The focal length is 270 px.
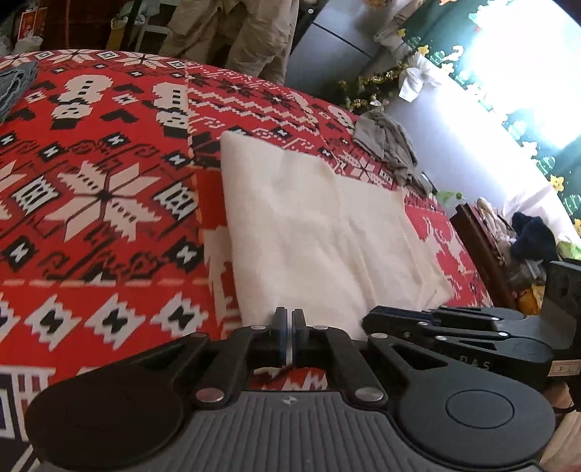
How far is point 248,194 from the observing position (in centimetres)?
20.1

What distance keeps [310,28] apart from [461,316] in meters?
1.648

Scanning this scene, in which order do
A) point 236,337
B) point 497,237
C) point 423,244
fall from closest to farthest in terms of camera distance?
point 236,337 < point 423,244 < point 497,237

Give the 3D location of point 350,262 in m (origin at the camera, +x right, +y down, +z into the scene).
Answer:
(0.054, 0.008, 0.238)

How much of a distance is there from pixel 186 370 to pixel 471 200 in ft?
4.370

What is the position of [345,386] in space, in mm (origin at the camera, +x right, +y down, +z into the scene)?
(14, 35, 63)

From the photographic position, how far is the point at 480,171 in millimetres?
977

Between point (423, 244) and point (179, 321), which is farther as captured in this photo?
point (423, 244)

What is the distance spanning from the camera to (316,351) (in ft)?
0.316

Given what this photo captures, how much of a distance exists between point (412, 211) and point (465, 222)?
1.609 feet

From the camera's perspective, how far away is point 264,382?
6.44 inches

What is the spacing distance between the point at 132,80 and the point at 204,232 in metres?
0.273

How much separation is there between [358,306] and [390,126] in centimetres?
48.4

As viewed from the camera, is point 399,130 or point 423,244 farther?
point 399,130

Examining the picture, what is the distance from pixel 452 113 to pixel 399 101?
351 millimetres

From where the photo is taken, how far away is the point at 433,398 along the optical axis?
0.175 ft

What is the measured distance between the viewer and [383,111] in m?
1.413

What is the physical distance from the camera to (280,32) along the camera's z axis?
76.5 centimetres

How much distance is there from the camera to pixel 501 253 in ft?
2.279

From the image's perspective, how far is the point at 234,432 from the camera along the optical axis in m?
0.047

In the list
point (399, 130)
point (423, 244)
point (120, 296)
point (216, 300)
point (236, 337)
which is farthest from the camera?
point (399, 130)

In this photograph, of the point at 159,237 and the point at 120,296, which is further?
the point at 159,237

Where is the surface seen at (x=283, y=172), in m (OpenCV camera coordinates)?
(-0.006, -0.073, 0.238)
